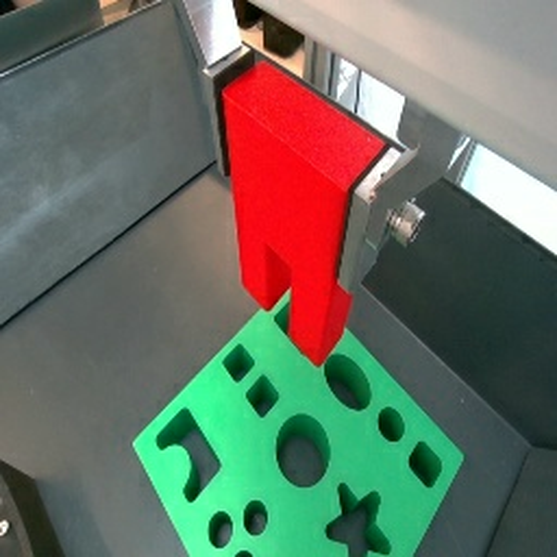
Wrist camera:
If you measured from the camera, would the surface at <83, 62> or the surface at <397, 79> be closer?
The surface at <397, 79> is the nearer one.
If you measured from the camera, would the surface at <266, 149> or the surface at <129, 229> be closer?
The surface at <266, 149> is the nearer one.
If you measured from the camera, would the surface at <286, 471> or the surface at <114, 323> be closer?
The surface at <286, 471> is the nearer one.
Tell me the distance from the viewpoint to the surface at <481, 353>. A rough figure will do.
That's 379mm.
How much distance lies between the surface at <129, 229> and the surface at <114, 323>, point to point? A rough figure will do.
Roughly 126mm.
